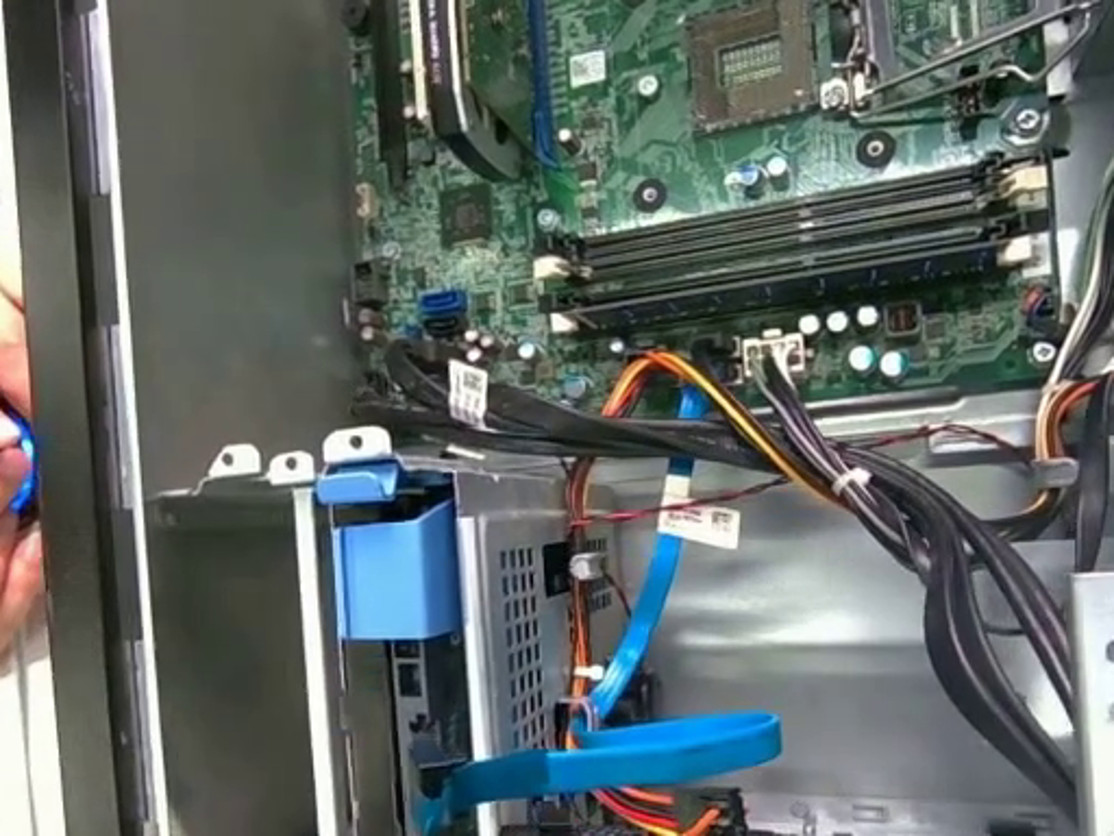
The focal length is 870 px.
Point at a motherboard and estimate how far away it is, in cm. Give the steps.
Pixel: (806, 183)
Edge pixels: (355, 203), (1049, 203)
Size in pixels = 1049 − 355 = 694 px
Physical size ≈ 24.7 cm
Distance = focal length × physical size / size in pixels = 870 × 24.7 / 694 = 31.0 cm
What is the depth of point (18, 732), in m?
0.468
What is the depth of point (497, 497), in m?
0.223
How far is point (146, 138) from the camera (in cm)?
22.4
